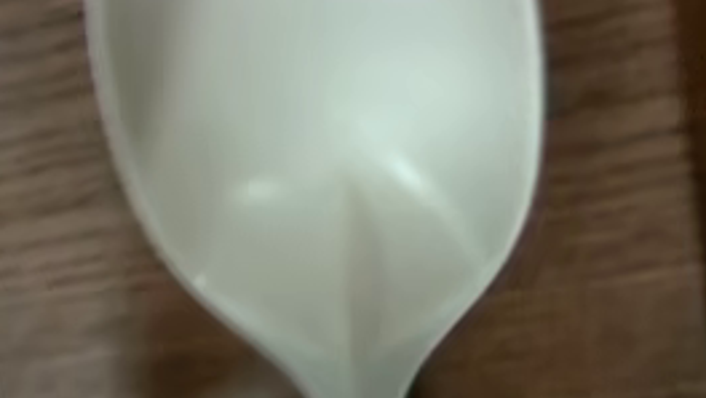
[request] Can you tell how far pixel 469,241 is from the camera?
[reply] 8.6 cm
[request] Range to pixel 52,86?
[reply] 8.7 cm
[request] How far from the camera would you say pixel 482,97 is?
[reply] 8.0 cm
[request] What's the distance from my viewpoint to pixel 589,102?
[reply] 8.5 cm
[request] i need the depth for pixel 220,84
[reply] 8.1 cm
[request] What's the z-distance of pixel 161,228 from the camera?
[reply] 8.9 cm
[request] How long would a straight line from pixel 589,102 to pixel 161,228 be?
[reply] 4.4 cm
